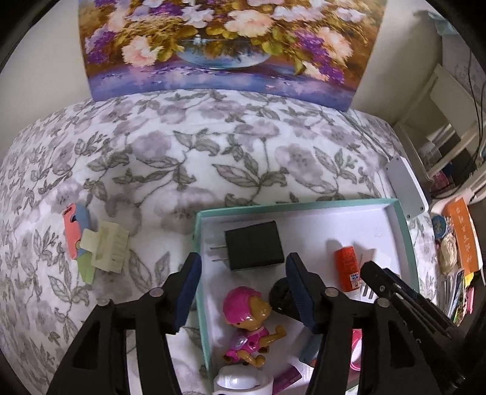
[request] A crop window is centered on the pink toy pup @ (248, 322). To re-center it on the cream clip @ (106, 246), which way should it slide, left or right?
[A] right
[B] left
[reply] B
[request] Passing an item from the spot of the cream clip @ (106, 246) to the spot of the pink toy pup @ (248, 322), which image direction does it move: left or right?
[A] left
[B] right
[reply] B
